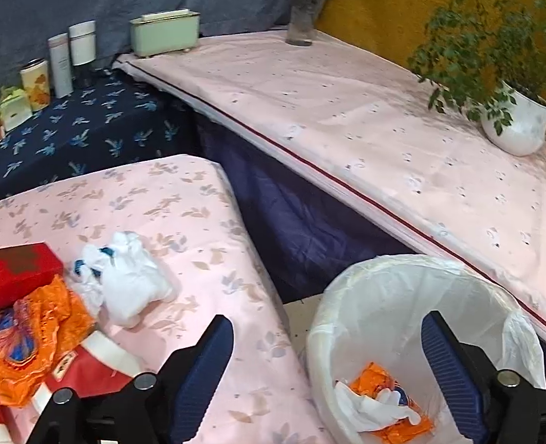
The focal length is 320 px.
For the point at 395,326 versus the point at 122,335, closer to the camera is the point at 122,335.
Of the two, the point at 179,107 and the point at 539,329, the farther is the point at 179,107.
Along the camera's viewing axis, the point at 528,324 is 25.0cm out.
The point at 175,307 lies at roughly 28.8cm from the camera.
